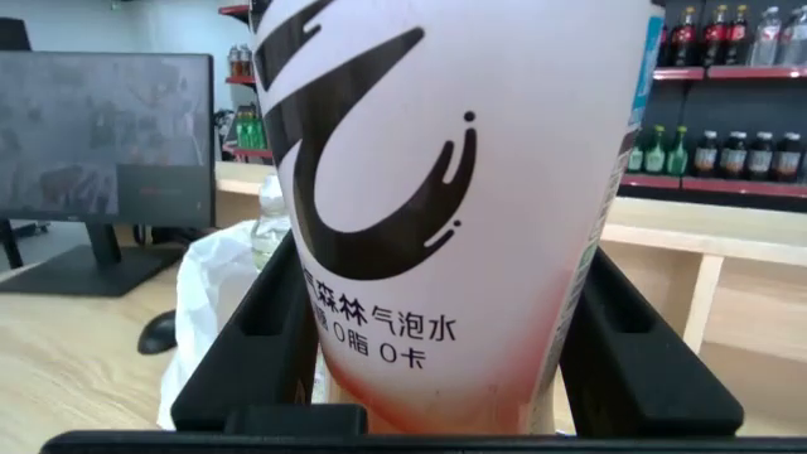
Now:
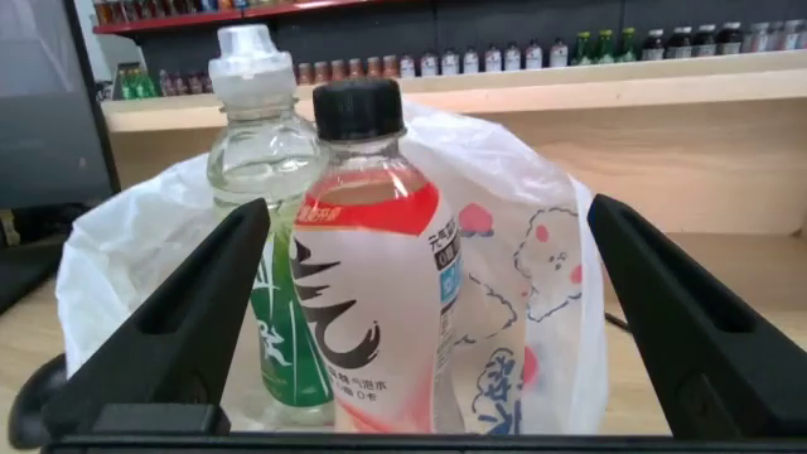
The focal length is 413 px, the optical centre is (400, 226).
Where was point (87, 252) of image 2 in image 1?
[194, 262]
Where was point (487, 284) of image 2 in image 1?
hidden
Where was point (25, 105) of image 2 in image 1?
[178, 170]
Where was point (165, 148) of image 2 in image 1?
[248, 199]
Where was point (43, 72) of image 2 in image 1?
[191, 153]
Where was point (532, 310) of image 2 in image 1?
hidden
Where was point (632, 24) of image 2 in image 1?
[688, 123]
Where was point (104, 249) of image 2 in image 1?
[200, 260]
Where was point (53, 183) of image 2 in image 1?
[182, 215]
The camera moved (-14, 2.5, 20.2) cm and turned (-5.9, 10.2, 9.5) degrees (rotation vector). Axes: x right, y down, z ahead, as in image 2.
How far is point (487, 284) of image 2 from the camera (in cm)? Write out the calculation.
Match in image 1: hidden, so can't triangulate
Estimated depth ~ 31.5 cm
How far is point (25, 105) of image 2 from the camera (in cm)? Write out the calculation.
Match in image 1: (178, 170)
Lens distortion: small
With the camera's turn undone = (178, 170) rotated by (5.9, -10.2, -9.5) degrees = (56, 166)
Disparity in y = 166 - 105 = 61 px
Pixels from centre = 166 - 226 = -60 px
Depth = (focal length * move down - pixels from centre * move ahead) / disparity = (413 * 2.5 - (-60) * 20.2) / 61 = (1032.5 - (-1212)) / 61 = 2244.5 / 61 = 36.8 cm
